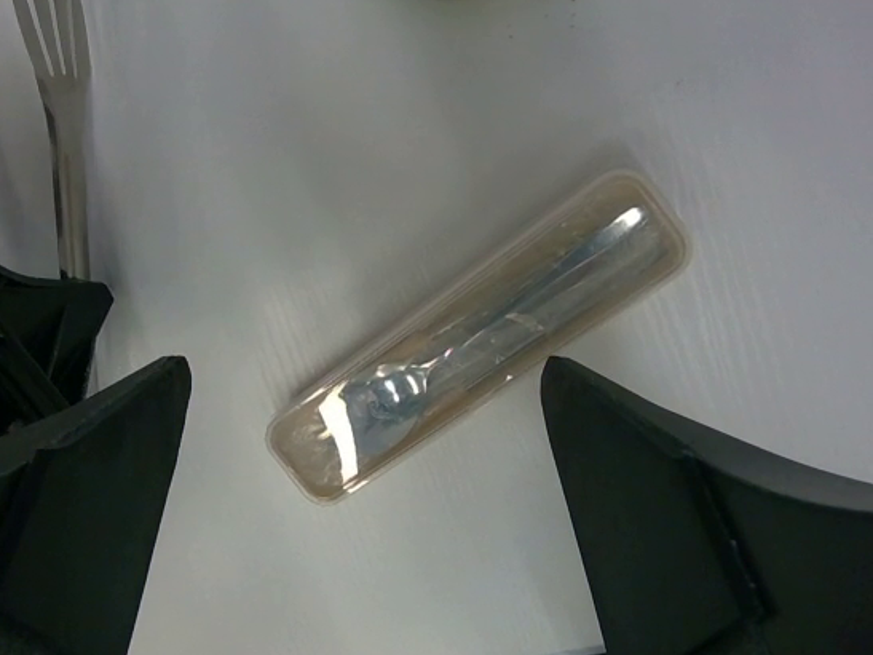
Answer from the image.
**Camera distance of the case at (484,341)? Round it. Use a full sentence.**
From the lens, the case at (484,341) is about 27 cm away.

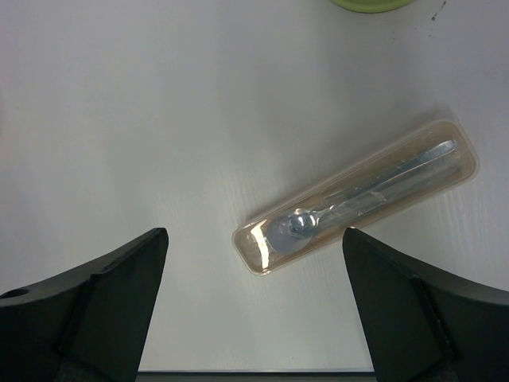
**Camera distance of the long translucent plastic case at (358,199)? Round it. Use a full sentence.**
From the lens, the long translucent plastic case at (358,199) is about 26 cm away.

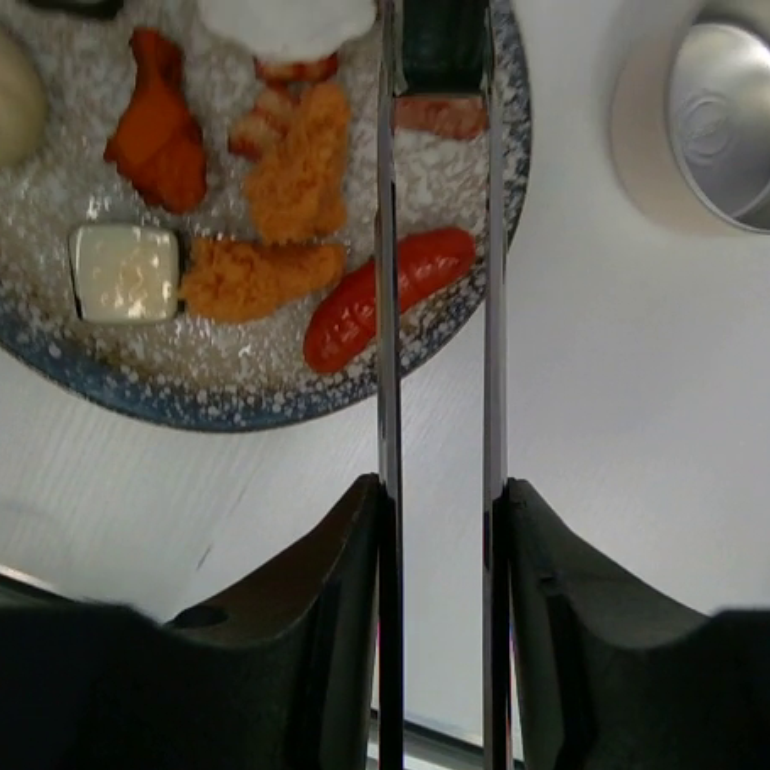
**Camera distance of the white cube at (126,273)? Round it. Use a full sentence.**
From the lens, the white cube at (126,273) is about 27 cm away.

